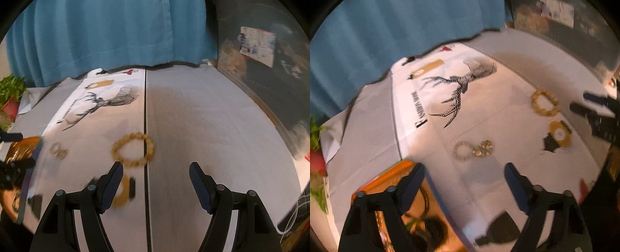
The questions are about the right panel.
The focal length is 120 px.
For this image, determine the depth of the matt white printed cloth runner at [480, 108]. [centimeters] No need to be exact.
About 22 centimeters
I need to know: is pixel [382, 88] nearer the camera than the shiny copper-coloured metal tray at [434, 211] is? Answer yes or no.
No
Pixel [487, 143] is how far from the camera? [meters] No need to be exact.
About 0.19 meters
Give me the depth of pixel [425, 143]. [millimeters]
About 211 millimeters
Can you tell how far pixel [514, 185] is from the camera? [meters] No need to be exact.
About 0.08 meters
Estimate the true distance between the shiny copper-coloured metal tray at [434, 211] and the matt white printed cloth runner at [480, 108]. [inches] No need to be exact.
About 8 inches
